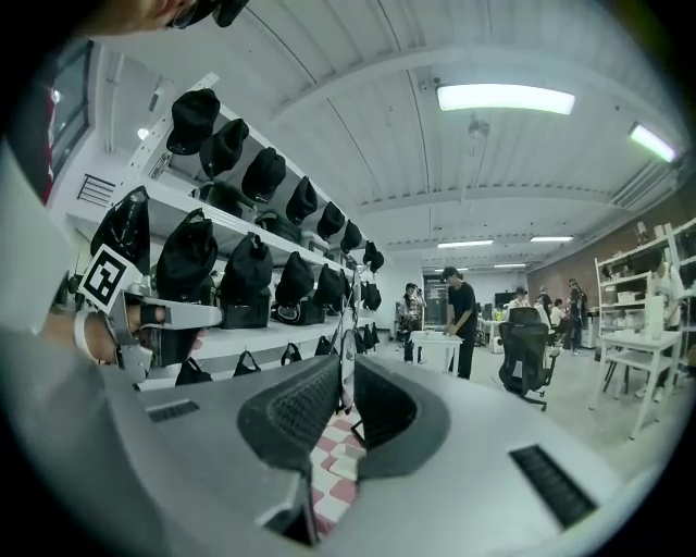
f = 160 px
Point (332, 134) lies at roughly 1.42 m from the camera.
As for point (196, 318) and point (222, 302), the farther away is point (222, 302).
Point (250, 295) sits 0.51 m from the camera.
In this image, the depth of point (368, 306) is roughly 1.57 m.
The camera is separated from point (427, 157) by 1.59 m.
The vector from point (388, 182) to point (196, 318) has a length of 2.54 m.
The camera depth at point (388, 182) is 2.13 m.
